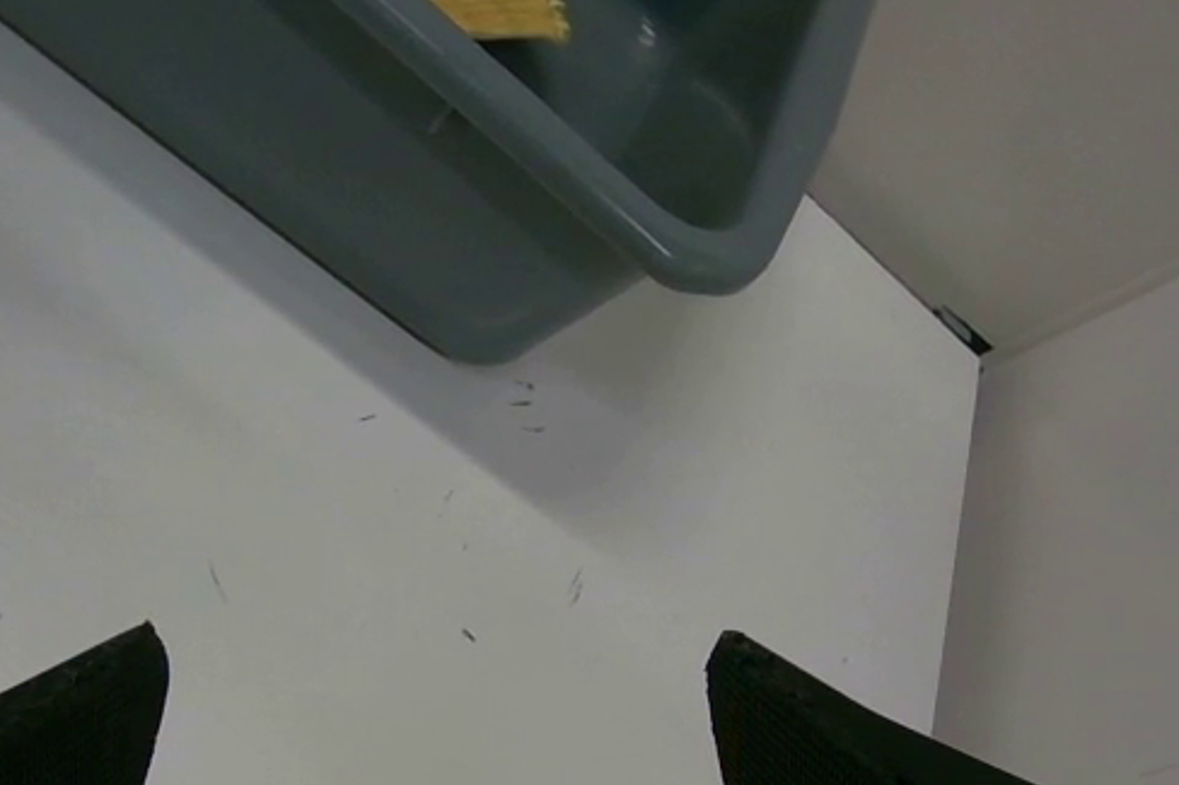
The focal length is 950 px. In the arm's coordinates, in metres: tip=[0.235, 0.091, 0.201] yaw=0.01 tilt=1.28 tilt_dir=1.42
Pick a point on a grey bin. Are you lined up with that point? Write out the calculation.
Grey bin: pixel (484, 187)
Going straight down, the gripper lands at: (174, 778)
Gap right in the image ≈ 0.059 m
Gap up in the image ≈ 0.186 m
Image right, in the arm's axes = (cos(yaw), sin(yaw)) = (cos(0.01), sin(0.01)) = (1.000, 0.010)
Image up, in the arm's axes = (-sin(yaw), cos(yaw)) = (-0.010, 1.000)
Move = gap right × image right + gap up × image up = 0.059 × (1.000, 0.010) + 0.186 × (-0.010, 1.000) = (0.057, 0.187) m
Goal = tip + move = (0.235, 0.091) + (0.057, 0.187) = (0.292, 0.278) m
Length of the move = √(0.057² + 0.187²) = 0.195 m
Lined up (within 0.02 m)? 0.195 ≥ 0.02, so no
